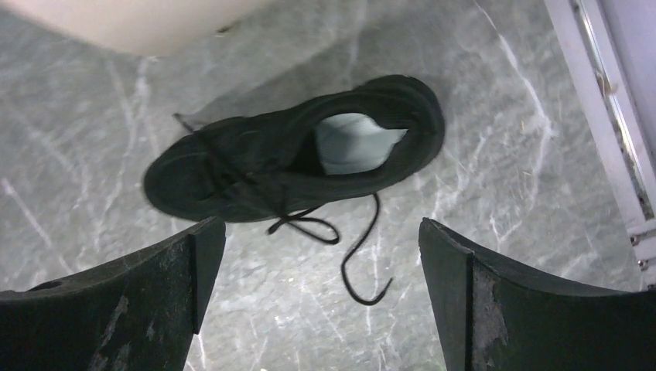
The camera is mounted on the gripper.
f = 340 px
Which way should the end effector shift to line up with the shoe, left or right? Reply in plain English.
Relative to my fingers, the shoe is on my left.
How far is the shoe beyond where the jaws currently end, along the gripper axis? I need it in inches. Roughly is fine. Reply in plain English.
Along the tool axis, the shoe sits beyond the tool tip by 4 in.
